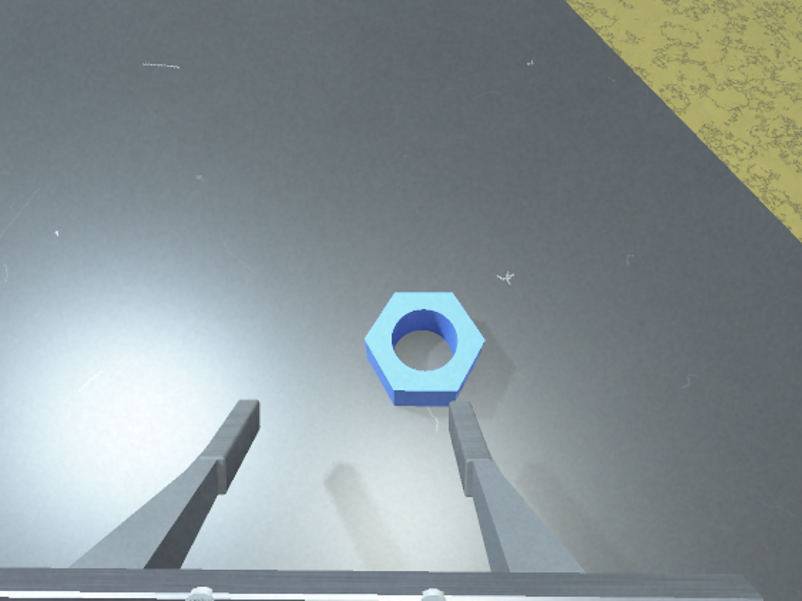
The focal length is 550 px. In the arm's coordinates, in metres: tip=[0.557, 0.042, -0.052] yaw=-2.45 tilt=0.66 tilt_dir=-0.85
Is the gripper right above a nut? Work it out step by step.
Nut: at (430, 319)
Where the gripper would land if it went straight down: (362, 442)
Offset right in the image: about 0.027 m
Offset up in the image: about 0.044 m
Image right, in the arm's axes = (cos(yaw), sin(yaw)) = (cos(-2.45), sin(-2.45)) = (-0.770, -0.638)
Image up, in the arm's axes = (-sin(yaw), cos(yaw)) = (0.638, -0.770)
Move = offset right * image right + offset up * image up = 0.027 * (-0.770, -0.638) + 0.044 * (0.638, -0.770) = (0.007, -0.051) m
New position = tip + move = (0.557, 0.042) + (0.007, -0.051) = (0.564, -0.009) m
Distance to move = sqrt(0.007^2 + (-0.051)^2) = 0.051 m
Lined up (within 0.02 m)? 0.051 >= 0.02, so no
